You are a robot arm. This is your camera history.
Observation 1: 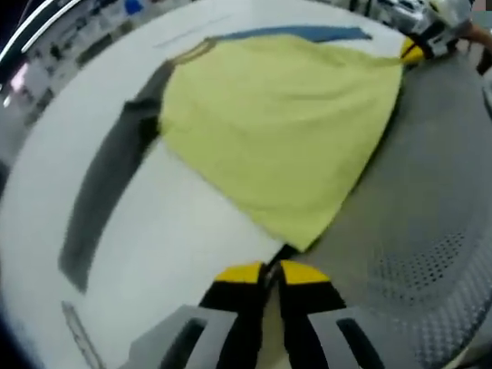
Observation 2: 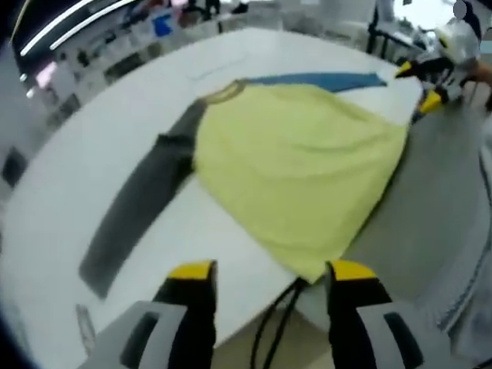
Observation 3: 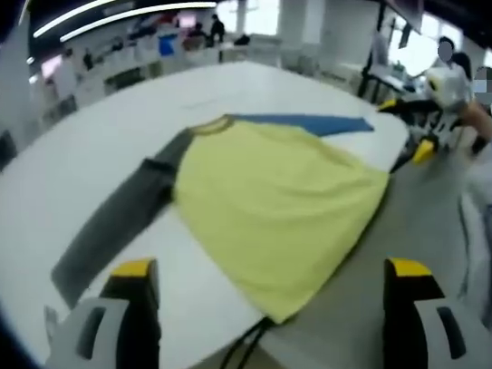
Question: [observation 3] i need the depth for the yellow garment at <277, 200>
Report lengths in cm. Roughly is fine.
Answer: It's 31 centimetres away.

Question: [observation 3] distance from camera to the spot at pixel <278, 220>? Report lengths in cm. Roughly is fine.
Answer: The spot at pixel <278, 220> sits about 28 centimetres away.

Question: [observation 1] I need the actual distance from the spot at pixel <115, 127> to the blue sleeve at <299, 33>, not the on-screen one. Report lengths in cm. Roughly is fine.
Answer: Close to 46 centimetres.

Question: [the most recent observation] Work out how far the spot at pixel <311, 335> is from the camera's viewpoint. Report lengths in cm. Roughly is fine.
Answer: Somewhere near 16 centimetres.

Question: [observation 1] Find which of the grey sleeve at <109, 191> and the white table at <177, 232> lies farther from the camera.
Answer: It would be the grey sleeve.

